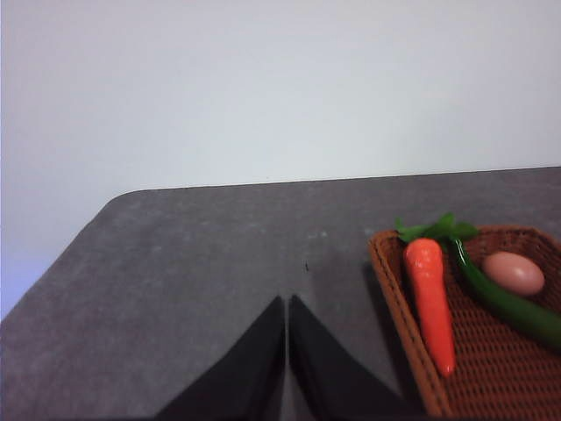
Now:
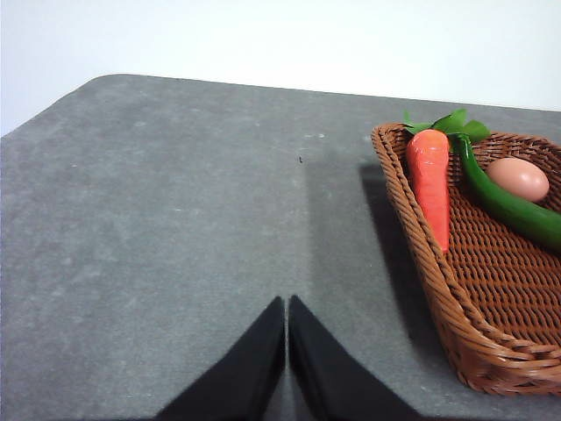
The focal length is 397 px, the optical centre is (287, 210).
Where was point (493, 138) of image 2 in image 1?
[484, 232]
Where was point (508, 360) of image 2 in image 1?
out of view
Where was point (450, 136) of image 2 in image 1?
[442, 239]
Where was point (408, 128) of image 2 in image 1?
[401, 236]
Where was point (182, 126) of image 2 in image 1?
[195, 245]
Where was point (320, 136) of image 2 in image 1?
[323, 235]
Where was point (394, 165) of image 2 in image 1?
[391, 285]
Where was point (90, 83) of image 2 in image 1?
[107, 208]
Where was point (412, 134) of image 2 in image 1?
[405, 243]
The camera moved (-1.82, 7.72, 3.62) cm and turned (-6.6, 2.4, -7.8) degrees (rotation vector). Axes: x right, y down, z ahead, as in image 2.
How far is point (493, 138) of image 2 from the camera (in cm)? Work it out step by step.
Match in image 1: (484, 232)
Lens distortion: small
Corrected for the turn = (484, 232) rotated by (6.6, -2.4, 7.8) degrees = (461, 211)
Shift in y = 211 − 138 = 73 px
Pixels from centre = 211 − 210 = 1 px
Depth = (focal length × move down − pixels from centre × move ahead) / shift = (397 × 7.72 − 1 × 3.62) / 73 = (3064.84 − 3.62) / 73 = 3061.22 / 73 = 41.9 cm
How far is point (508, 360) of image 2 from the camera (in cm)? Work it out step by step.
Match in image 1: out of view, so can't triangulate
Depth by eye ≈ 18.4 cm
